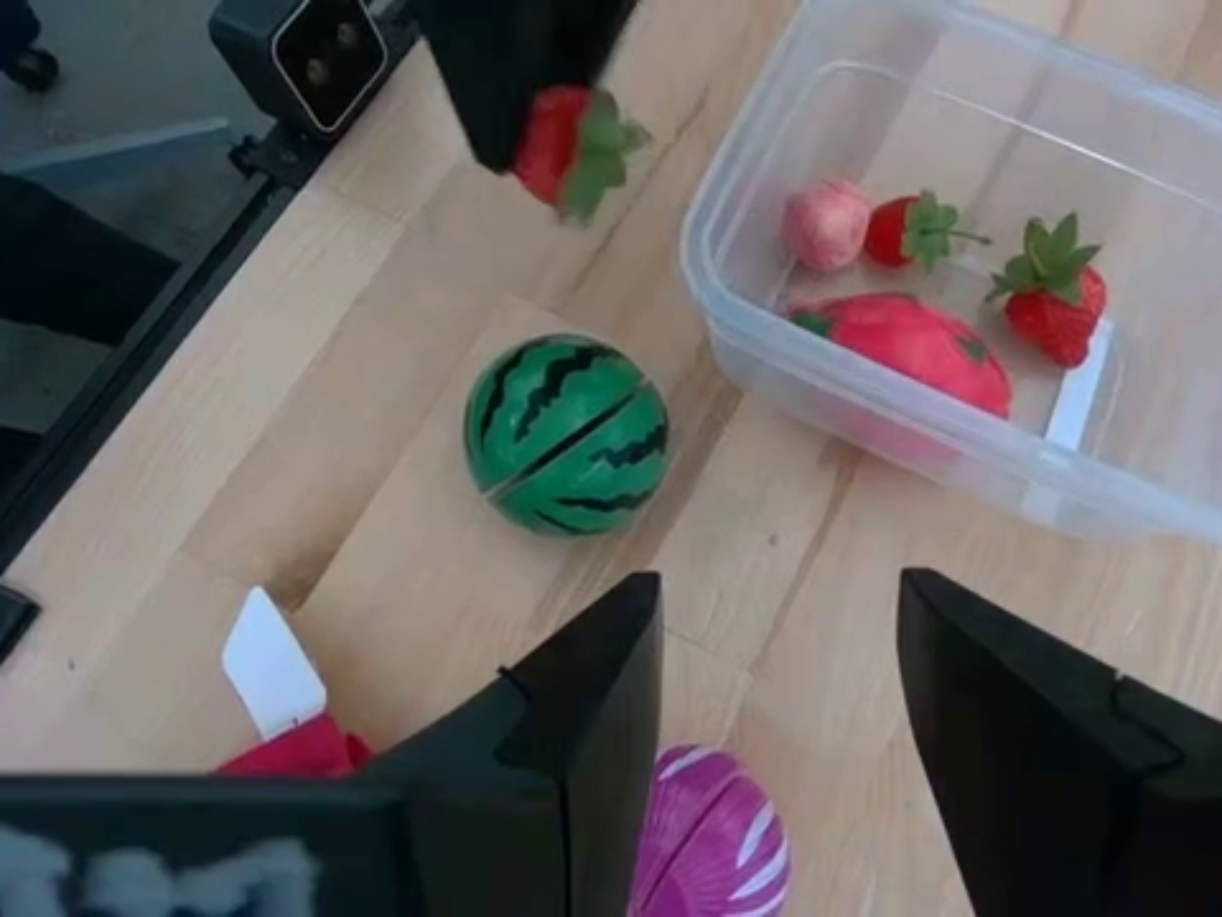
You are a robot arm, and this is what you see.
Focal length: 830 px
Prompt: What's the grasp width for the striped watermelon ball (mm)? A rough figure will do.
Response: 58 millimetres

